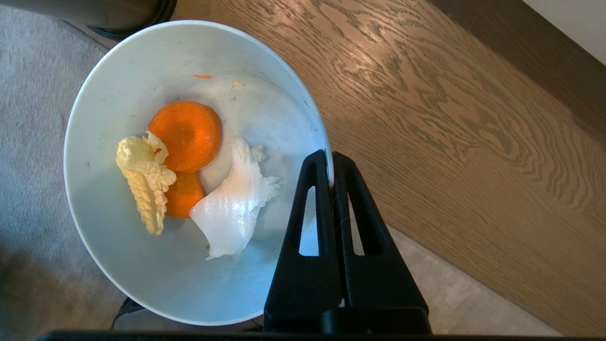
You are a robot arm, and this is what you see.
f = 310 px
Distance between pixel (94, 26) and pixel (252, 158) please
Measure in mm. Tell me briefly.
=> ~613 millimeters
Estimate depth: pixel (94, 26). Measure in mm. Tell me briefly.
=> 563 millimeters from the camera.
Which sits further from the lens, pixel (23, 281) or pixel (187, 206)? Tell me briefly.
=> Looks like pixel (23, 281).
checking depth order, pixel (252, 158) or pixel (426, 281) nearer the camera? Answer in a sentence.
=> It's pixel (252, 158).
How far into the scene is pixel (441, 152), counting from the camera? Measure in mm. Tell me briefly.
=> 689 millimeters, roughly.
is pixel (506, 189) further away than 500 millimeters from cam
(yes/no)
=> Yes
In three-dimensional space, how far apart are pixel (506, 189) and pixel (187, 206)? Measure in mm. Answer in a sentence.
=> I'd say 770 millimeters.
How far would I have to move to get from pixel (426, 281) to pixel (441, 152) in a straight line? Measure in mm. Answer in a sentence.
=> I get 347 millimeters.
